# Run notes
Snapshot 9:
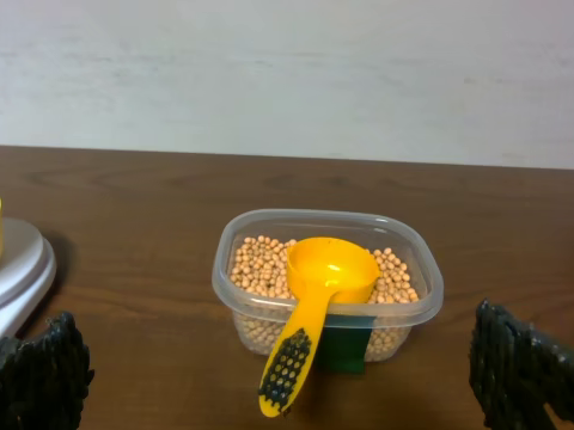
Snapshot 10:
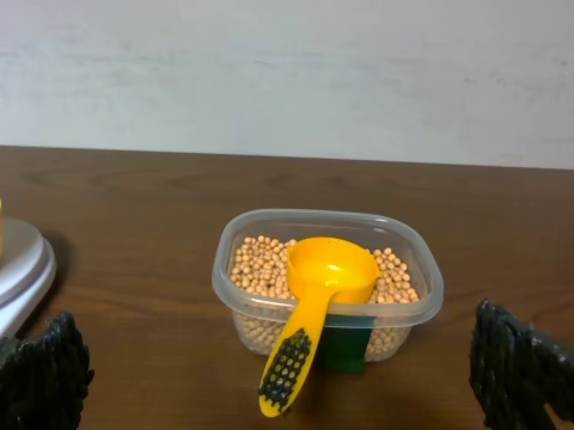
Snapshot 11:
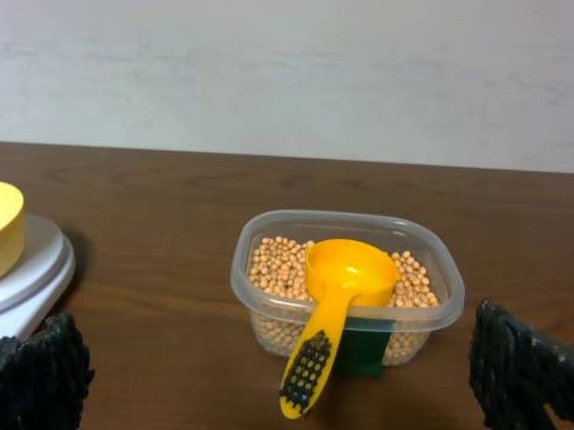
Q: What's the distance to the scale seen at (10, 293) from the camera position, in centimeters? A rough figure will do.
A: 28cm.
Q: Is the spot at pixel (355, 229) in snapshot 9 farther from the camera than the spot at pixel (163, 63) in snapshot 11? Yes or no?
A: No.
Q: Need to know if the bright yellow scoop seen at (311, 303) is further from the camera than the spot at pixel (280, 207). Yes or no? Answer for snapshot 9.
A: No.
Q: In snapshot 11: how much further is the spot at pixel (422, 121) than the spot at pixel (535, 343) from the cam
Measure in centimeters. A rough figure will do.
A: 52cm.
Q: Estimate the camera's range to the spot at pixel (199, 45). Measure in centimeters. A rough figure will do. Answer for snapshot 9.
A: 53cm.
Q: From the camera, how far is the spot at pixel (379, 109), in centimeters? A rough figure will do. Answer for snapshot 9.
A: 59cm.
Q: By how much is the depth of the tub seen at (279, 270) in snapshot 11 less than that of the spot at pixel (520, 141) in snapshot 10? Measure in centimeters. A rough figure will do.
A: 32cm.
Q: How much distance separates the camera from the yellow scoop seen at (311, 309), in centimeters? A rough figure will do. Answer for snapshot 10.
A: 23cm.
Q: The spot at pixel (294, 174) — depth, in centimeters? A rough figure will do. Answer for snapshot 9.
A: 57cm.
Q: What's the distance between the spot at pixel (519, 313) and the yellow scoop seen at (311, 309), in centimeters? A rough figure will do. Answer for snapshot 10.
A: 23cm.
